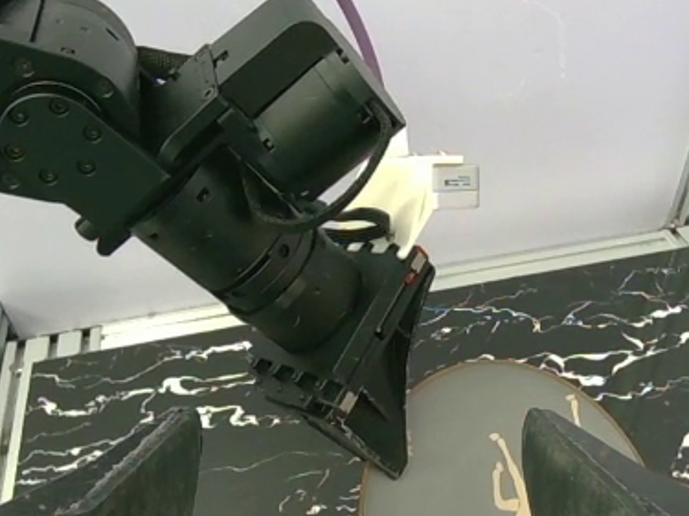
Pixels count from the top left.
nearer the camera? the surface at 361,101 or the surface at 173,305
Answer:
The surface at 361,101.
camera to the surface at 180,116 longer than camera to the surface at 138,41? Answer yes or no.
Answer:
No.
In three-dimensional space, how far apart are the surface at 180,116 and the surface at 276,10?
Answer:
5.4cm.
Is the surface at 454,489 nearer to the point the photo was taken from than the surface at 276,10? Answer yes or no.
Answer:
No.
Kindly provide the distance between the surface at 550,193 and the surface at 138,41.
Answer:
41.9cm.
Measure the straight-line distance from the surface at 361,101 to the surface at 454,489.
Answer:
24.4cm.
